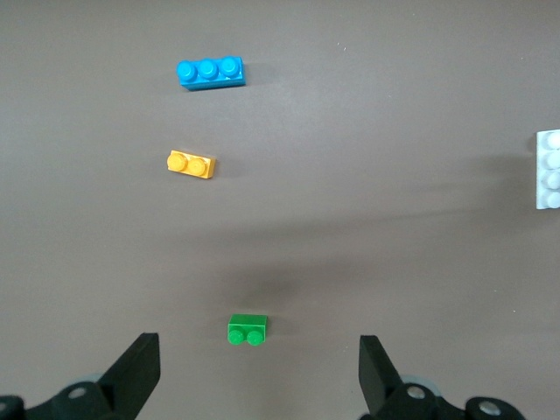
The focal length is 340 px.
The point at (x=204, y=32) appears at a camera distance of 52.1 centimetres.
Between the point at (x=367, y=65) and the point at (x=502, y=370), the more distant from the lens is the point at (x=502, y=370).
The point at (x=503, y=45) is at a depth of 51.6 centimetres.
In this image, the depth of the point at (x=135, y=85) is roughly 53.6 centimetres.
Measured point to point, the point at (x=503, y=45) and the point at (x=502, y=370) are 55.2 centimetres apart.
Along the camera's viewing axis, the point at (x=213, y=64) is 48.2 centimetres out.
The distance between the lens and the point at (x=2, y=115) is 54.7 centimetres.
